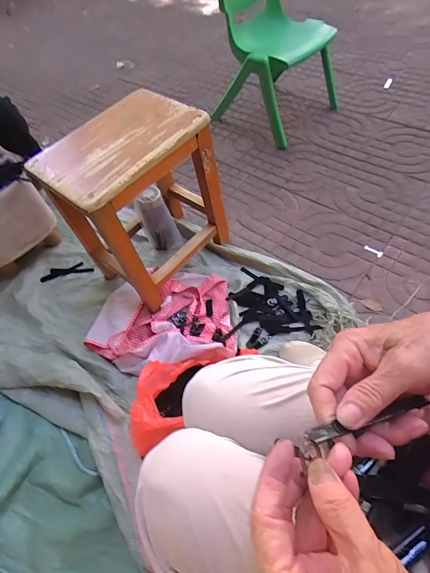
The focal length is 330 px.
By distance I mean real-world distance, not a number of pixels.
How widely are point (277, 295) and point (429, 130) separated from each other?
32.97 inches

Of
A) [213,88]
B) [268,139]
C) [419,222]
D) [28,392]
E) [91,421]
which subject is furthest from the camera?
[213,88]

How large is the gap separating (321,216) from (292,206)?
91 mm

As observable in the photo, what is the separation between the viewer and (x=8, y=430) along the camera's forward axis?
0.747 metres

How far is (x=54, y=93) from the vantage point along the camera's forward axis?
1.529 meters

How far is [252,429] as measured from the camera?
0.335 metres

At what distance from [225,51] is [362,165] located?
2.759 feet

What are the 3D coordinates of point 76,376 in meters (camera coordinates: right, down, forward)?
(-0.304, 0.197, 0.730)

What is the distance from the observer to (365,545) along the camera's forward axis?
161mm

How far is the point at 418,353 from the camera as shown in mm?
226

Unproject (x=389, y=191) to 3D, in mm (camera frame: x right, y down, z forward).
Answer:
(518, -281, 988)

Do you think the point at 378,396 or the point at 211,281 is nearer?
the point at 378,396

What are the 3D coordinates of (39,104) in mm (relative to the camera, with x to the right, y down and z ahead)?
(-792, -821, 1496)

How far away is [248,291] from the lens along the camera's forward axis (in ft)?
2.816

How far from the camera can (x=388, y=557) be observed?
6.22 inches

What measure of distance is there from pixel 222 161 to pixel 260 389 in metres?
0.946

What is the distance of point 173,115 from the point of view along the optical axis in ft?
2.196

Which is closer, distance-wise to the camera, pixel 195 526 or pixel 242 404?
pixel 195 526

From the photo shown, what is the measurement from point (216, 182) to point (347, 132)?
0.658m

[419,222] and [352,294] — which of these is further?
[419,222]

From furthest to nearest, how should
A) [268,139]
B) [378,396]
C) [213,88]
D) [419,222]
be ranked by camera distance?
1. [213,88]
2. [268,139]
3. [419,222]
4. [378,396]

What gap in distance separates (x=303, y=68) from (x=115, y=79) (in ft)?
2.581

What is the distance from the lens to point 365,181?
1.022 metres
